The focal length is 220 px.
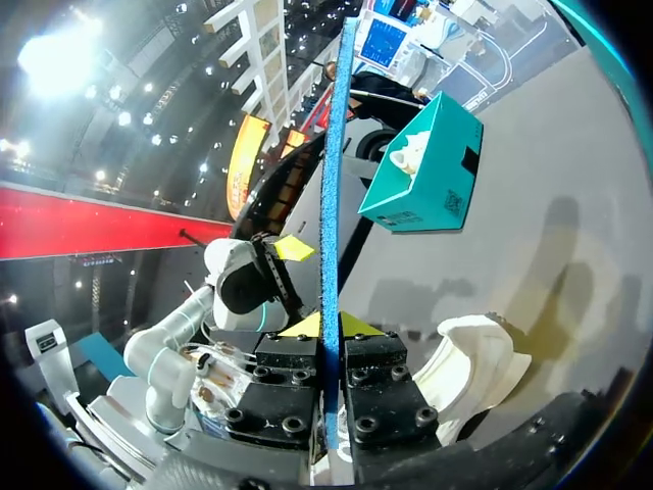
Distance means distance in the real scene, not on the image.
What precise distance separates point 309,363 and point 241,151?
716.4 cm

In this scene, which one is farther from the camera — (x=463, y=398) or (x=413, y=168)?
(x=413, y=168)

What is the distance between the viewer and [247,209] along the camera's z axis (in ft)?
8.549

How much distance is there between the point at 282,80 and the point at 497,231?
27.915 feet

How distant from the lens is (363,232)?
2.718m

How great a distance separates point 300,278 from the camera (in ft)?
8.336

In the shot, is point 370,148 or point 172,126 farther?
point 172,126

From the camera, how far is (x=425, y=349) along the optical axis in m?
0.314

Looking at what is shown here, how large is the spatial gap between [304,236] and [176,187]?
5082 millimetres

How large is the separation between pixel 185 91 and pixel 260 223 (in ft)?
15.075

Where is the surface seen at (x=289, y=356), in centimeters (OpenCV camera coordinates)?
(-1.5, 4.6, 7.3)

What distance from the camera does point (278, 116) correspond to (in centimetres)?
671.1

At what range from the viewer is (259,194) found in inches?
103.33

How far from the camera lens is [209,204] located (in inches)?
241.38

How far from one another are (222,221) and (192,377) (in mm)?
6815

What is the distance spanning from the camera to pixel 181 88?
3492mm

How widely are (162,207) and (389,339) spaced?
686.4 cm

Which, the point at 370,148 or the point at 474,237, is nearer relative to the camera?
the point at 474,237

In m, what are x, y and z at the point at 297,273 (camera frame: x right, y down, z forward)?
(-0.374, 0.444, 2.535)

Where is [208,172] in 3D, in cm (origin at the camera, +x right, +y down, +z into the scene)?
(-386.8, -205.1, 598.5)

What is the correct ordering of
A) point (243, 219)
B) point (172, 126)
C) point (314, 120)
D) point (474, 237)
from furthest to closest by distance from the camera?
point (314, 120), point (172, 126), point (243, 219), point (474, 237)

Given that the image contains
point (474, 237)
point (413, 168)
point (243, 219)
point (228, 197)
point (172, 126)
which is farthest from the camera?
point (228, 197)

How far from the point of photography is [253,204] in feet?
8.594
